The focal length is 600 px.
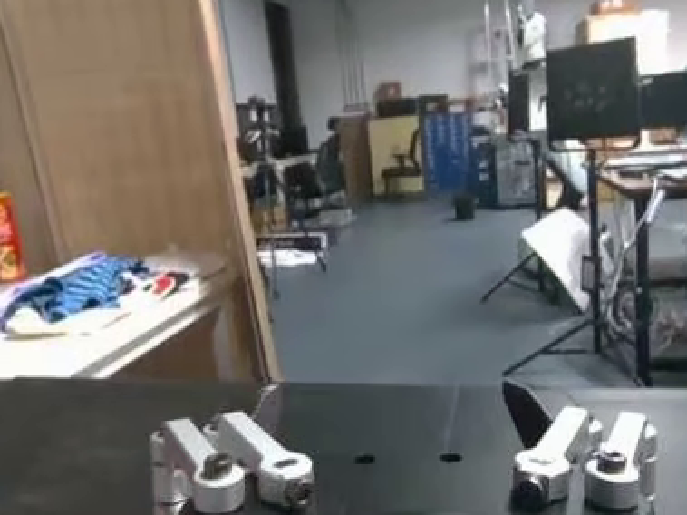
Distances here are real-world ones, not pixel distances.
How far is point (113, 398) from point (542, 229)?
288.7 centimetres

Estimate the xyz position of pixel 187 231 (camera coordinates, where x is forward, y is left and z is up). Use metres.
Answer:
(1.573, 0.405, 0.069)

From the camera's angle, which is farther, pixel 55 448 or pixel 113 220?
pixel 113 220

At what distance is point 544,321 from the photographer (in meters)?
2.987

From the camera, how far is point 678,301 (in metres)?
2.962

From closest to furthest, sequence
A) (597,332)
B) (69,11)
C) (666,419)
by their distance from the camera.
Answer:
(666,419) < (69,11) < (597,332)

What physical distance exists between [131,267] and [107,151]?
0.549m

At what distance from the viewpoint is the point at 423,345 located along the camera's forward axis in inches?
114.54

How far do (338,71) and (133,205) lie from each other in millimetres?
6979

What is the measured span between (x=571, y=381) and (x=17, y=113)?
2.015 meters

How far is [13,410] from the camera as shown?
68.3 cm

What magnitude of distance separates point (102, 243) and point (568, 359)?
1836 millimetres

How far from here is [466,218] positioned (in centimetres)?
593.4

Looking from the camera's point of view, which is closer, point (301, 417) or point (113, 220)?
point (301, 417)

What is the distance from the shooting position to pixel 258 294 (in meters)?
1.133

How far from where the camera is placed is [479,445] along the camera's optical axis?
495 mm

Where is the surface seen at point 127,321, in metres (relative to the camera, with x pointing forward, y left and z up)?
(1.004, 0.358, -0.107)

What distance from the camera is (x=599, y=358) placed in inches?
94.90

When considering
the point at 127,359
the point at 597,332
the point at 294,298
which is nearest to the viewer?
the point at 127,359

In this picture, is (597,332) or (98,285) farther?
(597,332)

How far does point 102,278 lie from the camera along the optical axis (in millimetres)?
1039

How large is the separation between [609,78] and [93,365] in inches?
71.98

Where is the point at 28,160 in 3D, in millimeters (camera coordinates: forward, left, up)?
(1566, 815, 251)
